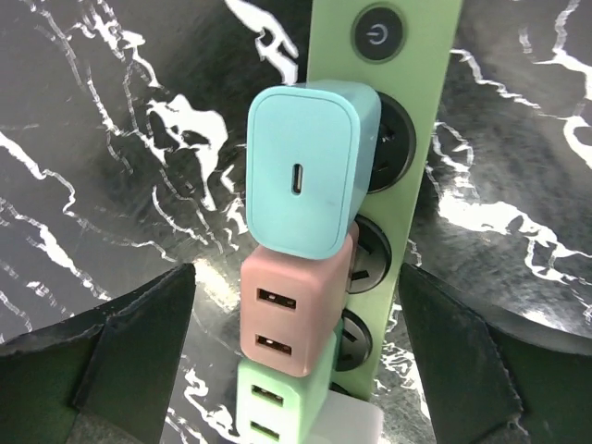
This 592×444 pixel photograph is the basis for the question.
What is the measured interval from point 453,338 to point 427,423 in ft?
0.52

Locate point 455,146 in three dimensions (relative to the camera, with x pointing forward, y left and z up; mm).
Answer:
(152, -66, 34)

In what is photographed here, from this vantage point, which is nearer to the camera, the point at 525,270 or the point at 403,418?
the point at 525,270

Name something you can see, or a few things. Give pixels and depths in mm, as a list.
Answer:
- light-green socket [422, 83]: 118 mm
- marbled counter [93, 139]: 183 mm
- power-symbol button [377, 35]: 117 mm

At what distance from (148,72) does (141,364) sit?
0.421 feet

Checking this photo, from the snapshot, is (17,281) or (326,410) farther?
(17,281)

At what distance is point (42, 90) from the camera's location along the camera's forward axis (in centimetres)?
17.7

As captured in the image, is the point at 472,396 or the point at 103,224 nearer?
the point at 472,396

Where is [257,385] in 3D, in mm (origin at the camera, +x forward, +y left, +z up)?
(126, 15, -55)

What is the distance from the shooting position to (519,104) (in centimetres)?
14.1

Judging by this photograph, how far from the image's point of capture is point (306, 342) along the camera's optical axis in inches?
4.47

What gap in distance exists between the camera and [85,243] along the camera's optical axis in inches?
8.33

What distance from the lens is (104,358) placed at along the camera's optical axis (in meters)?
0.08

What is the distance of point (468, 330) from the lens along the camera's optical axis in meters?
0.09

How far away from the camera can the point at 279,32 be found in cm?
14.7

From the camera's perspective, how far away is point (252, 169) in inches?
4.09

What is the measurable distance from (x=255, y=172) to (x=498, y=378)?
77 mm

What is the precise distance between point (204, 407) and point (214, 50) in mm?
227
